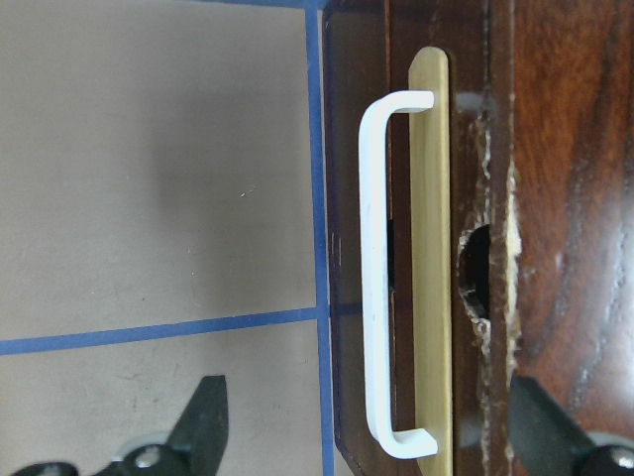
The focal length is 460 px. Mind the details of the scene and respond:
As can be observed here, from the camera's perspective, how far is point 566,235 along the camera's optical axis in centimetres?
17.3

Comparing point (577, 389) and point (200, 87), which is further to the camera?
point (200, 87)

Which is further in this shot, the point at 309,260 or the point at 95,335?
the point at 309,260

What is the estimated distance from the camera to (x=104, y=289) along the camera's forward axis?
1.043ft

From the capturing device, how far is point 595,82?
17.2cm

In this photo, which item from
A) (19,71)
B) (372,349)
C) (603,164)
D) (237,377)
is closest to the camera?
(603,164)

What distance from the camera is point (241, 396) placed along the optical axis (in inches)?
13.83

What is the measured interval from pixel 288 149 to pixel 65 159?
15.3 centimetres

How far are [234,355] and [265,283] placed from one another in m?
0.059

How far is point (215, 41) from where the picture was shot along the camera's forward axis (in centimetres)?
32.8

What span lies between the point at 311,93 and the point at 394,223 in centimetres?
16.3

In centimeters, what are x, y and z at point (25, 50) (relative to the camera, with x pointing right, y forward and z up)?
(-18.9, 29.4, 12.2)

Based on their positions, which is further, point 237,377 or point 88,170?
point 237,377

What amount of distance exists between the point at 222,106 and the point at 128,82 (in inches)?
2.52

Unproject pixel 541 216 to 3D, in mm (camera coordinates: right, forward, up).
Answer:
(82, 169, 9)

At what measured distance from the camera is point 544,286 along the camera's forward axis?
6.78 inches

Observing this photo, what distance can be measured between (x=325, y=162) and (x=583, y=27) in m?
0.210

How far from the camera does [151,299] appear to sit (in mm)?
328

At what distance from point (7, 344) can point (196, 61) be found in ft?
0.754

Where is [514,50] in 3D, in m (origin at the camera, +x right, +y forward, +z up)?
(0.068, 0.161, 0.066)

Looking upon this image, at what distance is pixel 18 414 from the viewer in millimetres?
307

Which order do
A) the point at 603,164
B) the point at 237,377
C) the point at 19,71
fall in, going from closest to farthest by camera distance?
the point at 603,164 → the point at 19,71 → the point at 237,377

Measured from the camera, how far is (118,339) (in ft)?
1.058
